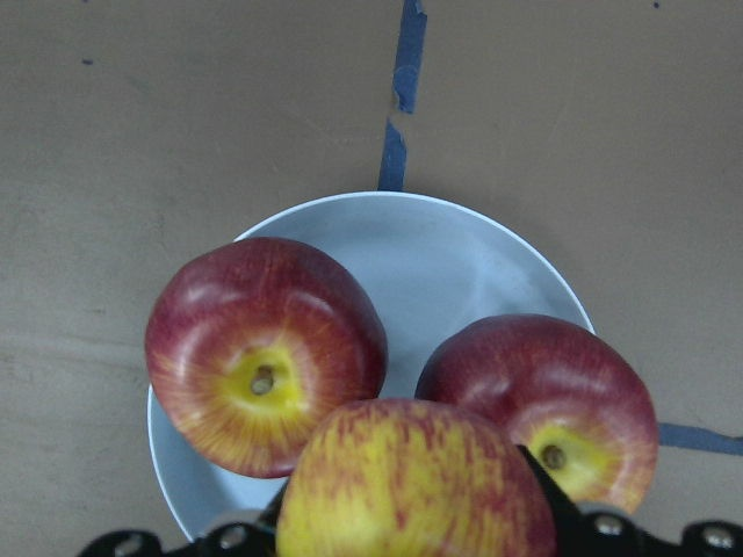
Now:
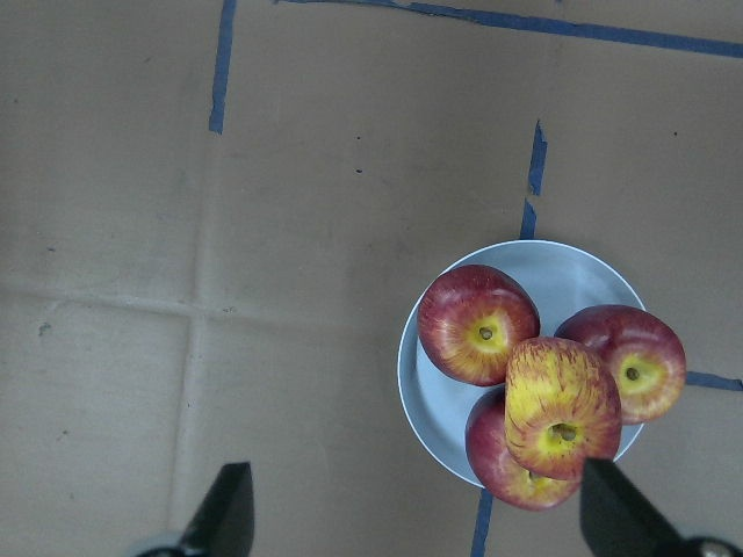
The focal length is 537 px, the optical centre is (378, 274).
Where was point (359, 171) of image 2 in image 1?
[87, 62]
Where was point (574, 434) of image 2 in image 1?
out of view
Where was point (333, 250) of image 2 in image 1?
[47, 206]
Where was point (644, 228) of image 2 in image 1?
[597, 176]
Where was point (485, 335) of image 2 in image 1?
[257, 387]
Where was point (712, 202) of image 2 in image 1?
[715, 133]
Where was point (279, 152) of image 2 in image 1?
out of view
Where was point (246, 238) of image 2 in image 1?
out of view
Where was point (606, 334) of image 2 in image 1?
[503, 381]
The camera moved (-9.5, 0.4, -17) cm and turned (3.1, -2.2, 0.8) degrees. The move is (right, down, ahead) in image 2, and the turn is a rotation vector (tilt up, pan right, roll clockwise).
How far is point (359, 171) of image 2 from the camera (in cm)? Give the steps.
In image 1: (87, 62)
Lens distortion: small
Without the rotation = (87, 62) rotated by (-3.1, 2.2, -0.8) degrees = (116, 102)
Disparity in x = 116 - 359 = -243 px
Pixels from centre = 116 - 378 = -262 px
Depth = (focal length × move right - pixels from centre × move ahead) / disparity = (537 × (-9.5) - (-262) × (-17)) / (-243) = (-5101.5 - 4454) / (-243) = -9555.5 / (-243) = 39.3 cm
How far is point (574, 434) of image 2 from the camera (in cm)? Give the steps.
In image 1: out of view, so can't triangulate
Estimated depth ≈ 27.7 cm
